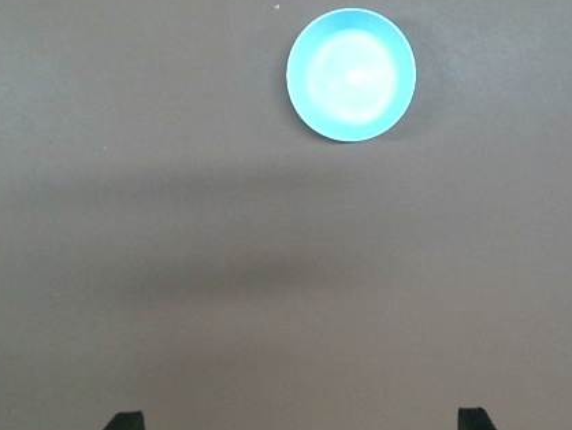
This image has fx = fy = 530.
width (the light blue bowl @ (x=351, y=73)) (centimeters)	12.4
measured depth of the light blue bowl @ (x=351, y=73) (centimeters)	52.3
